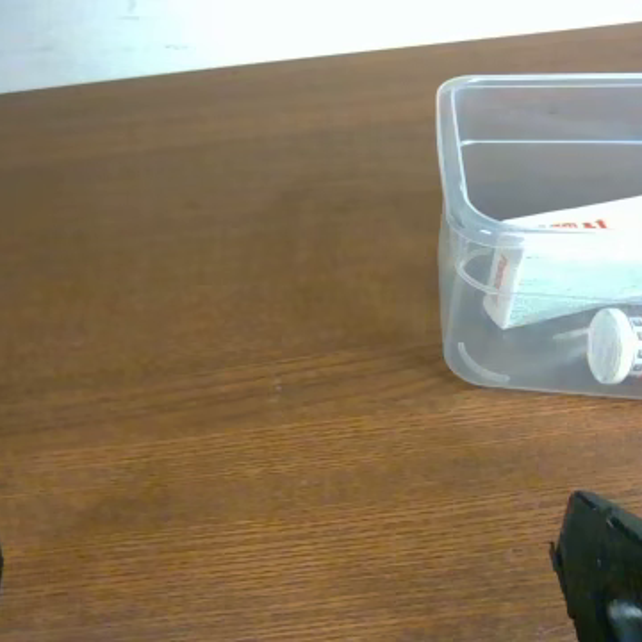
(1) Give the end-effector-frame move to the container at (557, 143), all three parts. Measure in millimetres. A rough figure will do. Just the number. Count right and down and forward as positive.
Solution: 142, -24, 241
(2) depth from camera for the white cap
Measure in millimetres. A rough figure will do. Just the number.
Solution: 253
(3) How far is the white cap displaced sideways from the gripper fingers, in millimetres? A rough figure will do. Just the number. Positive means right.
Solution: 146
